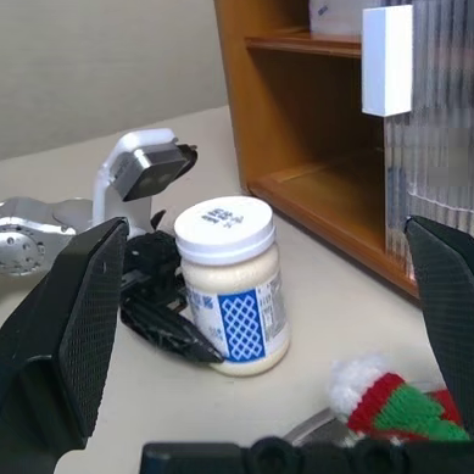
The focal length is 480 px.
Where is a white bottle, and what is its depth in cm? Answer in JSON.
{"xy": [227, 247], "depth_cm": 26.0}
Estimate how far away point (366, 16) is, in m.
0.261
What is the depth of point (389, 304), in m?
0.328
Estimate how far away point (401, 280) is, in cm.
32.1
